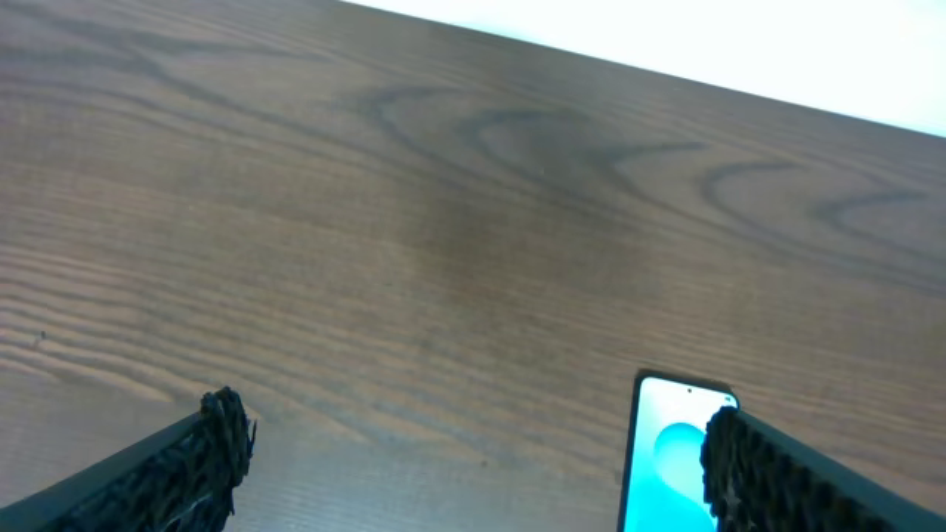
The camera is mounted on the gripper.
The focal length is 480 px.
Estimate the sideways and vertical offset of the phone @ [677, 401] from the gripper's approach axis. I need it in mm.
It's 143 mm right and 164 mm down.

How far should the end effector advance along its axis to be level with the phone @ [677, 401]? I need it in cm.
That'd be 19.3 cm.

